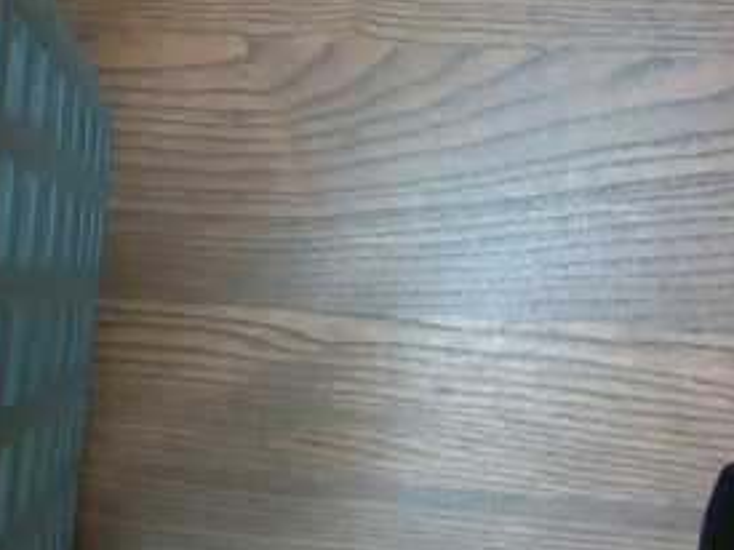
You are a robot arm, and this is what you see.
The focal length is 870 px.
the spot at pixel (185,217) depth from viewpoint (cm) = 37.8
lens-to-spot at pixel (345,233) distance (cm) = 38.3
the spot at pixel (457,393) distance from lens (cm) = 38.3
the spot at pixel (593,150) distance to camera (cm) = 39.0
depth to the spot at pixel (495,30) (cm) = 38.9
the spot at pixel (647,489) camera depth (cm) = 38.7
